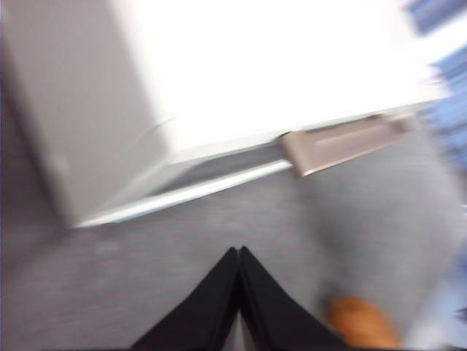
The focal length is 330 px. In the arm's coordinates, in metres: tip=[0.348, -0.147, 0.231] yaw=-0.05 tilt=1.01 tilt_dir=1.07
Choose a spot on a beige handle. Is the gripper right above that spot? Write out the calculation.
Beige handle: pixel (343, 142)
Spot straight below the gripper: (98, 315)
Gap right in the image ≈ 0.090 m
Gap up in the image ≈ 0.091 m
Image right, in the arm's axes = (cos(yaw), sin(yaw)) = (cos(-0.05), sin(-0.05)) = (0.999, -0.050)
Image up, in the arm's axes = (-sin(yaw), cos(yaw)) = (0.050, 0.999)
Move = gap right × image right + gap up × image up = 0.090 × (0.999, -0.050) + 0.091 × (0.050, 0.999) = (0.094, 0.086) m
New position = tip + move = (0.348, -0.147) + (0.094, 0.086) = (0.442, -0.061) m
Distance to move = √(0.094² + 0.086²) = 0.127 m
Lined up (within 0.02 m)? 0.127 ≥ 0.02, so no
